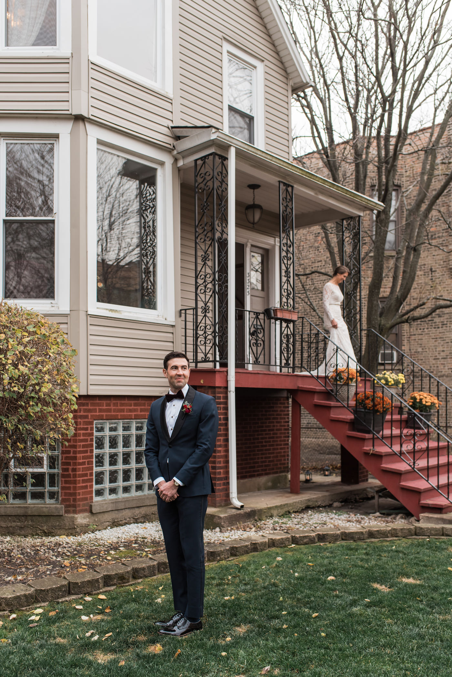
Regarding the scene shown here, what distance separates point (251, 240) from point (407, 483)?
196 inches

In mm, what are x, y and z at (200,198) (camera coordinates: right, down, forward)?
(-399, -2242, 9500)

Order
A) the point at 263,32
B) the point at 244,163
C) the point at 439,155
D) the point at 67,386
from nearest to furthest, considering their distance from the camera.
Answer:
the point at 67,386, the point at 244,163, the point at 263,32, the point at 439,155

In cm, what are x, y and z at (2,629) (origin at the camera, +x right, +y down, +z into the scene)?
(-152, 198, 404)

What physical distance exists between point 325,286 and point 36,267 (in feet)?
15.0

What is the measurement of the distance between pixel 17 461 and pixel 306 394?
4.41 metres

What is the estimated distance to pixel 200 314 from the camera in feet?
29.6

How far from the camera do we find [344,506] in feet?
29.8

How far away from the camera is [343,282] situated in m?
11.0

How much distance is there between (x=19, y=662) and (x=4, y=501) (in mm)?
3711

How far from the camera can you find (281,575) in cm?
526

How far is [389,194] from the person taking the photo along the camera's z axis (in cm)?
1241

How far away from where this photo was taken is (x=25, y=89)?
7312 mm

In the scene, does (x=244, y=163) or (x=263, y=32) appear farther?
(x=263, y=32)

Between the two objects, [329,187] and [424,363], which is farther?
[424,363]

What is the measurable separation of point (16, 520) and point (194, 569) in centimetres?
376

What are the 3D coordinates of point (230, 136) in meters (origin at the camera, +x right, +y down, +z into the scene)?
(0.05, -2.63, 7.73)

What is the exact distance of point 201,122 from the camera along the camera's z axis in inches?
359

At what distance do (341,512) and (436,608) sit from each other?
159 inches

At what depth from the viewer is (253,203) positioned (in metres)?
10.0

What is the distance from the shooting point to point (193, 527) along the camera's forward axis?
13.1ft

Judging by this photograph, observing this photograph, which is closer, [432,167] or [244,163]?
[244,163]

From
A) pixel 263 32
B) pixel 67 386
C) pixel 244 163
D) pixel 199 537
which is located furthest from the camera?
pixel 263 32
